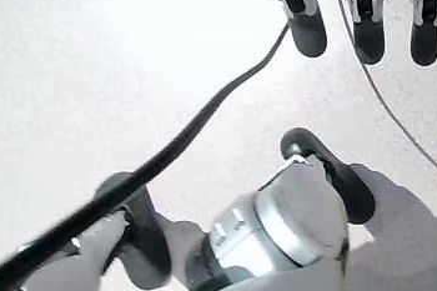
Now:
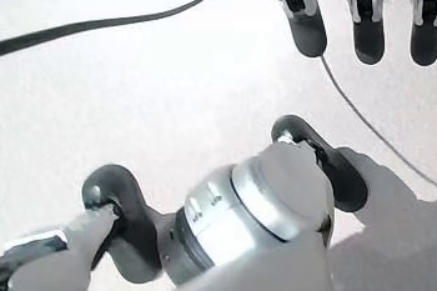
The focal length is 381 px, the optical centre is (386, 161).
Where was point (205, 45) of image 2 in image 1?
[219, 58]
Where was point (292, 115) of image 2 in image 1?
[301, 128]
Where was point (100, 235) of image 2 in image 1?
[111, 241]
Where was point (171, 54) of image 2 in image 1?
[186, 66]
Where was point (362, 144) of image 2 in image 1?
[371, 156]
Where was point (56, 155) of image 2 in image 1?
[74, 162]
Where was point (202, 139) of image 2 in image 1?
[213, 149]
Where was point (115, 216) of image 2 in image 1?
[126, 223]
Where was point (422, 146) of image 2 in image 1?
[431, 161]
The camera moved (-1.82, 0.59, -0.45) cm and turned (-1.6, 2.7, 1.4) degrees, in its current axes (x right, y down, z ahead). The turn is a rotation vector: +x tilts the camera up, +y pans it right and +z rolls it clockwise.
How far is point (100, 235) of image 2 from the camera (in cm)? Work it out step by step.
Match in image 1: (111, 241)
Lens distortion: too large to triangulate
Depth ≈ 50.2 cm
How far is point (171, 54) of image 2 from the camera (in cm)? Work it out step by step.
Match in image 1: (186, 66)
Lens distortion: small
Without the rotation = (186, 66) rotated by (1.6, -2.7, -1.4) degrees = (158, 57)
Shift in x = 158 - 171 = -13 px
Pixels from centre = 158 - 386 = -228 px
Depth = (focal length × move right - pixels from centre × move ahead) / shift = (381 × (-1.82) - (-228) × (-0.45)) / (-13) = (-693.42 - 102.6) / (-13) = -796.02 / (-13) = 61.2 cm
